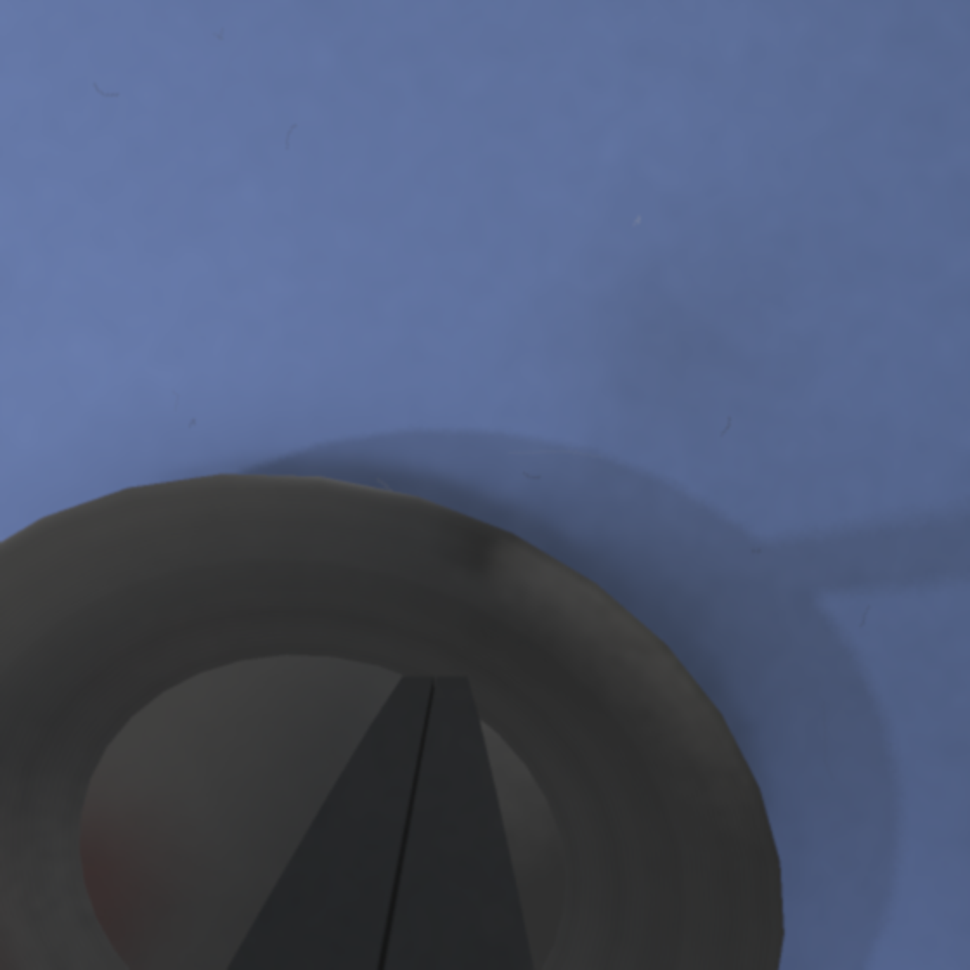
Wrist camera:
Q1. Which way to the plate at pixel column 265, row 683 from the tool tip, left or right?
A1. Left

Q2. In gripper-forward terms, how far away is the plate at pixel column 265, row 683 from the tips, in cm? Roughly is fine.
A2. 4 cm

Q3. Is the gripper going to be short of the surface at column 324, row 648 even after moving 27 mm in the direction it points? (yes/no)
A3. Yes

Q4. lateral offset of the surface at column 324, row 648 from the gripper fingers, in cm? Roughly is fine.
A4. Left: 4 cm

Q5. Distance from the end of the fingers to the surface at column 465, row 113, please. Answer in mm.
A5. 136 mm

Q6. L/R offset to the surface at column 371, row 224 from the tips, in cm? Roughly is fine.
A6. Left: 2 cm

